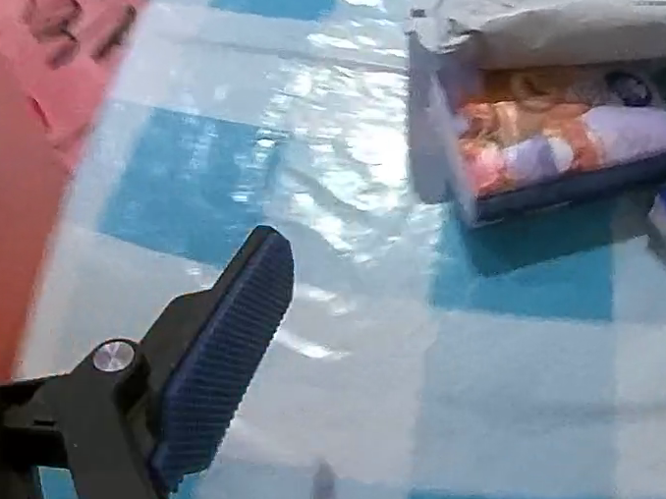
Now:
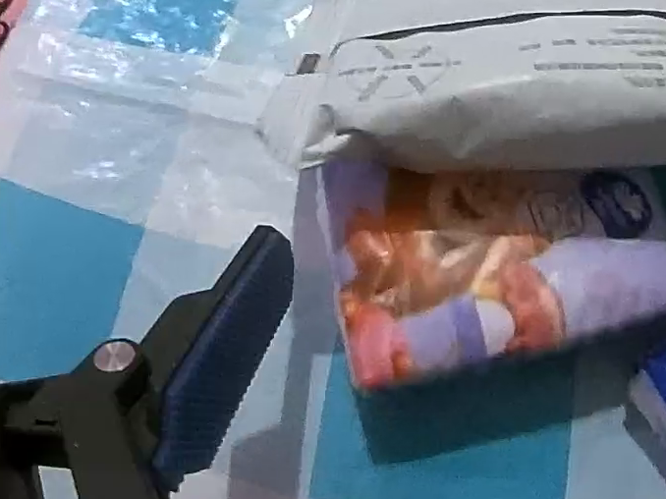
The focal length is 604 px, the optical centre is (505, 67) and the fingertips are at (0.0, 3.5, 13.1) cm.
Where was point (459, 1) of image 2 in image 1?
out of view
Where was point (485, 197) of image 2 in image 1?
[546, 83]
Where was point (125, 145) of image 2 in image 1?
[262, 79]
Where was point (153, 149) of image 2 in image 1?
[286, 80]
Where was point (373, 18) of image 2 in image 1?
out of view
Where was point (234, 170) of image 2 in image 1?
[352, 90]
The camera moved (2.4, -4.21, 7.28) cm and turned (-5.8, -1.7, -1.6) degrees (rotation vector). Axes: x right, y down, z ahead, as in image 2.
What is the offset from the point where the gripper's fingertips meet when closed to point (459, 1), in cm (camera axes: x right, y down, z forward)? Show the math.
Match in image 1: out of view, so can't triangulate
Estimated depth ≈ 15.1 cm
Right of the camera = (x − centre x) × depth / focal length = (459 − 505) × 15.1 / 604 = -1.2 cm
Down from the camera = (y − centre y) × depth / focal length = (1 − 67) × 15.1 / 604 = -1.7 cm
From the fingertips = (right, down, depth) − fingertips = (-1.2, -1.7, 15.1) − (0.0, 3.5, 13.1) = (-1.2, -5.2, 2.0) cm
Would closing now pinch that exact spot? no
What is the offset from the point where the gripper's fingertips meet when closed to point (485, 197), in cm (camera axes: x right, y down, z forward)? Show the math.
Match in image 1: (546, 83)
Lens distortion: small
Corrected for the turn = (546, 83) rotated by (5.8, 1.7, 1.6) degrees = (565, 23)
Disparity in y = 23 − 197 = -174 px
Pixels from centre = 23 − 67 = -44 px
Depth = (focal length × move down − pixels from centre × move ahead) / disparity = (604 × (-4.21) − (-44) × 7.28) / (-174) = (-2542.84 − (-320.32)) / (-174) = -2222.52 / (-174) = 12.8 cm
Right of the camera = (x − centre x) × depth / focal length = (485 − 505) × 12.8 / 604 = -0.4 cm
Down from the camera = (y − centre y) × depth / focal length = (197 − 67) × 12.8 / 604 = 2.8 cm
From the fingertips = (right, down, depth) − fingertips = (-0.4, 2.8, 12.8) − (0.0, 3.5, 13.1) = (-0.4, -0.7, -0.3) cm
Would closing now pinch that exact spot? yes
